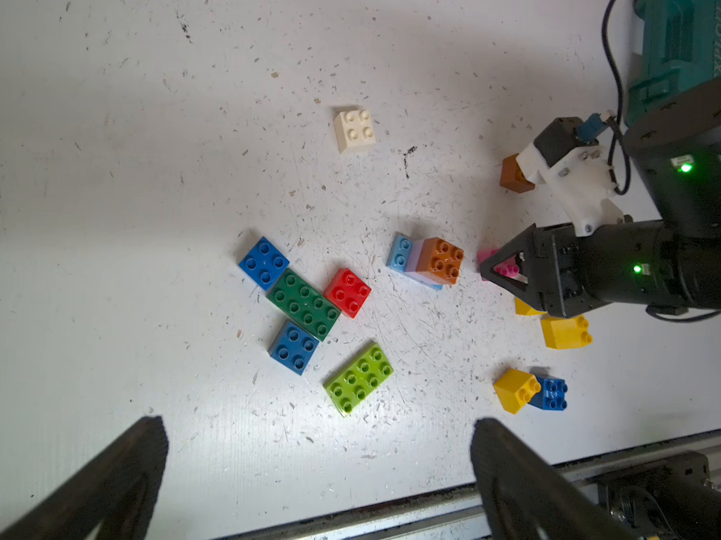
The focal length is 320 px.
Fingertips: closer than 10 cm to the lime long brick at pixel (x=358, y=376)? No.
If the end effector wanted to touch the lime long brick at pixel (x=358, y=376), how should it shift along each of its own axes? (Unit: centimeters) right by 3.6, down by 13.8, forward by 15.2
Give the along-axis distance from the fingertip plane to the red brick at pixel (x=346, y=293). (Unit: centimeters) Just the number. 17.7
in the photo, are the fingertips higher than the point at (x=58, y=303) No.
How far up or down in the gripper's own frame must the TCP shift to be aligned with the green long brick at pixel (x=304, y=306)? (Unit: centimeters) down by 7.7
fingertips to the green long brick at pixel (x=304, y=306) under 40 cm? Yes.
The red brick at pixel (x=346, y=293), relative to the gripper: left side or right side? right
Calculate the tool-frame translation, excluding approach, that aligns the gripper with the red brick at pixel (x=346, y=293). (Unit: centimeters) right by 2.5, down by 7.0
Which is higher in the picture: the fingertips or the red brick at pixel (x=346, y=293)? The red brick at pixel (x=346, y=293).
